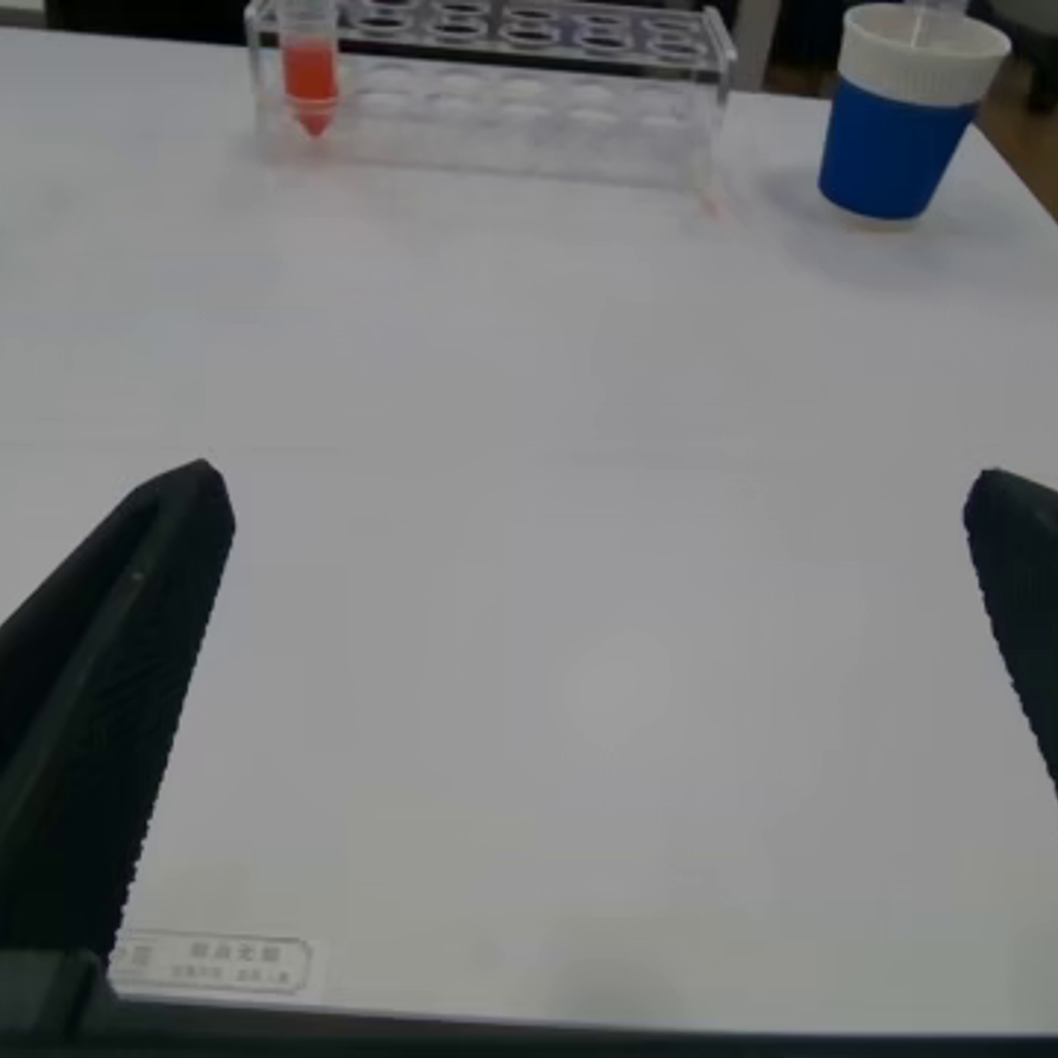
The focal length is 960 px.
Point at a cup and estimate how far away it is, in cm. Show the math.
Pixel: (924, 57)
Edges: (834, 104), (967, 125)
Size in the image = √((967 − 834)² + (125 − 104)²) = 135 px
Real size ≈ 6.4 cm
Depth = focal length × real size ÷ size in the image = 960 × 6.4 ÷ 135 = 45.5 cm
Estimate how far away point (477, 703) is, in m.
0.27
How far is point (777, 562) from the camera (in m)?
0.32
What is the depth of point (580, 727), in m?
0.26
